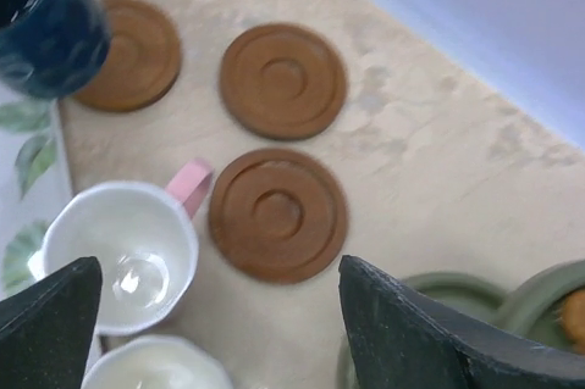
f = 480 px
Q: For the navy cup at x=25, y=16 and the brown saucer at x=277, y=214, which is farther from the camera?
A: the brown saucer
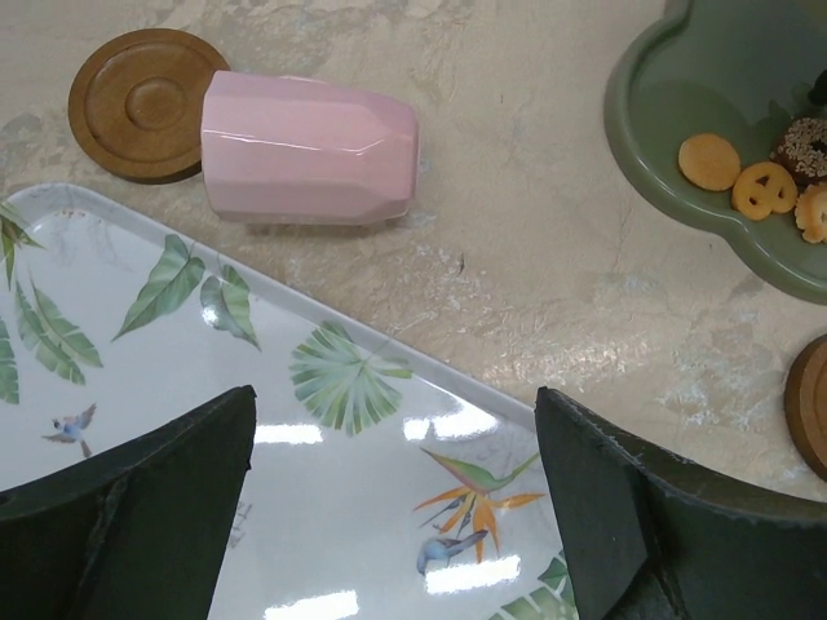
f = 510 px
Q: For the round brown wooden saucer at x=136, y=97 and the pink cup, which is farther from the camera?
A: the round brown wooden saucer
